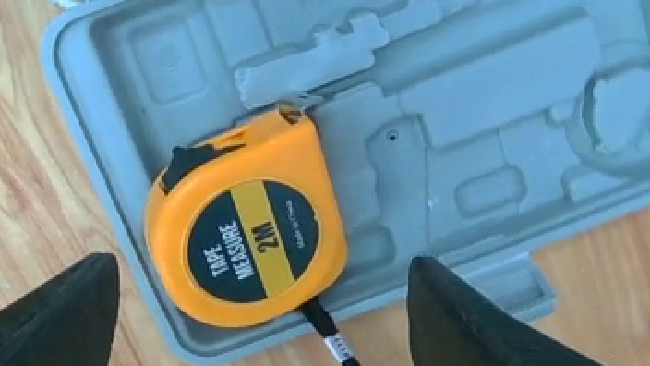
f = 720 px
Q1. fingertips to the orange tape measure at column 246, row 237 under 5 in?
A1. yes

